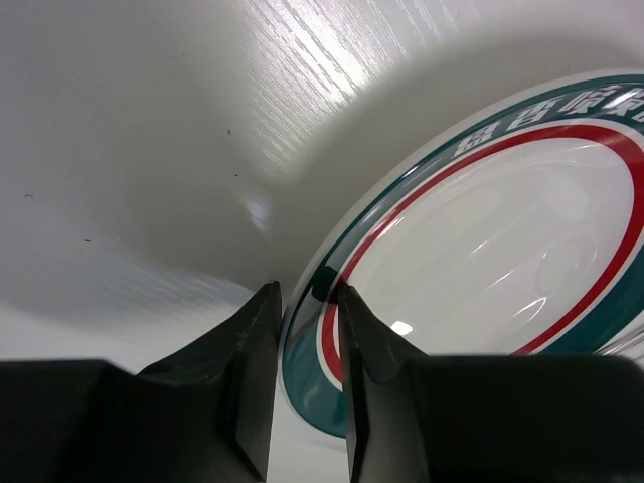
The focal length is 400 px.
Q1. The surface at [521, 259] and the surface at [437, 169]: distance?
A1. ~2.6 inches

Q2. Report the depth difference of the surface at [521, 259] with respect to the surface at [437, 169].
A2. ~1.4 inches

Q3. Guess how far the surface at [438, 276] is from the lens.
A3. ~6.2 inches

Q4. Give me the depth of the surface at [298, 399].
A4. ~7.3 inches

